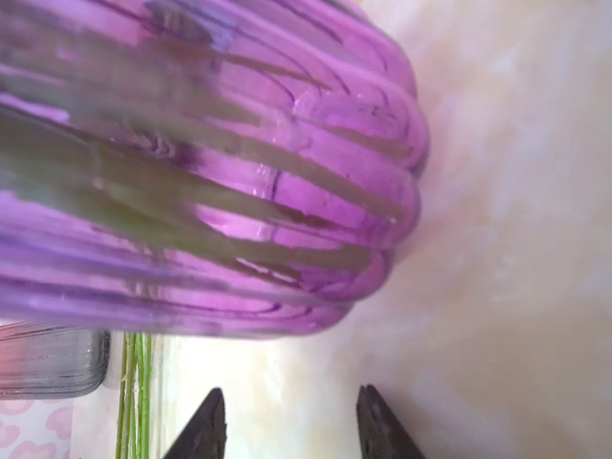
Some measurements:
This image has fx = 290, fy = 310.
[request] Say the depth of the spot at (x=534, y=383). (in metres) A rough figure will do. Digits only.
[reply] 0.07
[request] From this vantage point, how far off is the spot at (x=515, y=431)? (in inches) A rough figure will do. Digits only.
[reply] 3
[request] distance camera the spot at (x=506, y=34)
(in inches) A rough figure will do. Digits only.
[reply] 3
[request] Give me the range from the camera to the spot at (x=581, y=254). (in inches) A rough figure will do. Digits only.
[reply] 3
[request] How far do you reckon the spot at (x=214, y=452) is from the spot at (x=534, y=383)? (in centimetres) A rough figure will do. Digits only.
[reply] 8
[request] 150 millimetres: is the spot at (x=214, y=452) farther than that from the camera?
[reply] No
